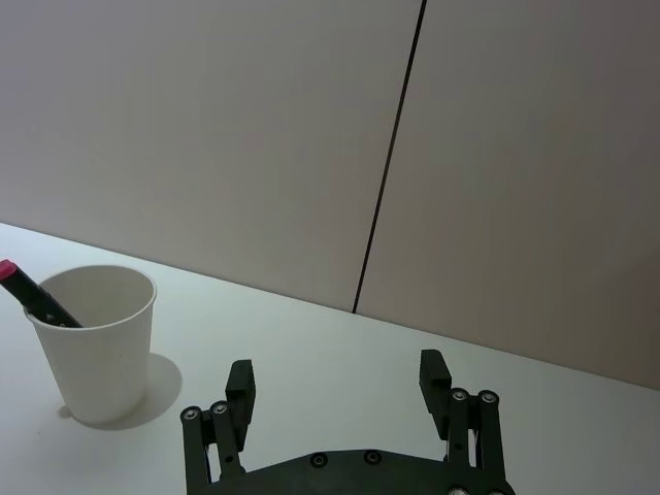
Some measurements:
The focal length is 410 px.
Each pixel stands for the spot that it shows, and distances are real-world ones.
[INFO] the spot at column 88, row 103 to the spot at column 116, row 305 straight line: 0.274 m
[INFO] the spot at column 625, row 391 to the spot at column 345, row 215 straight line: 0.388 m
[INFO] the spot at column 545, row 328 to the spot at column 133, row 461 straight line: 0.445 m
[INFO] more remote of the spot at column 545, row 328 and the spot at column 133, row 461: the spot at column 545, row 328
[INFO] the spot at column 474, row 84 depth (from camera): 0.379 m
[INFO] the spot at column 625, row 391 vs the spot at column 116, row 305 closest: the spot at column 116, row 305
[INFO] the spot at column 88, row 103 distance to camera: 0.479 m
